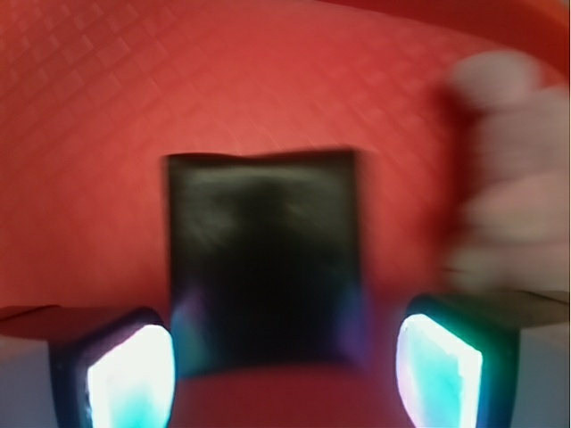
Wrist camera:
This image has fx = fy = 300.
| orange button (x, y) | orange button not found |
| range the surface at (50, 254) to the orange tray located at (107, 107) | 51 mm |
